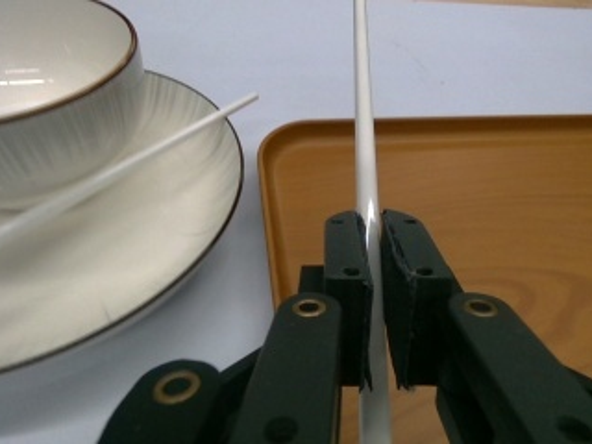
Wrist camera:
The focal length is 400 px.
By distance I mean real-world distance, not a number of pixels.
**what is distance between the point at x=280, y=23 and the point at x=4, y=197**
0.277 m

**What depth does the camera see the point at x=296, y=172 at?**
0.226 m

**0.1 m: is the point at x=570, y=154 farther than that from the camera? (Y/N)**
Y

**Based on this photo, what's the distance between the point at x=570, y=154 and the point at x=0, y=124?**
0.301 m

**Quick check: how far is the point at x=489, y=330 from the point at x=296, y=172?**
0.175 m

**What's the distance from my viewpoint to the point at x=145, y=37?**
0.321 m

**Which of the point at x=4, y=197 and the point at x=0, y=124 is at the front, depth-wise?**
The point at x=0, y=124

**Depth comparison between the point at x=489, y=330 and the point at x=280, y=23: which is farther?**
The point at x=280, y=23

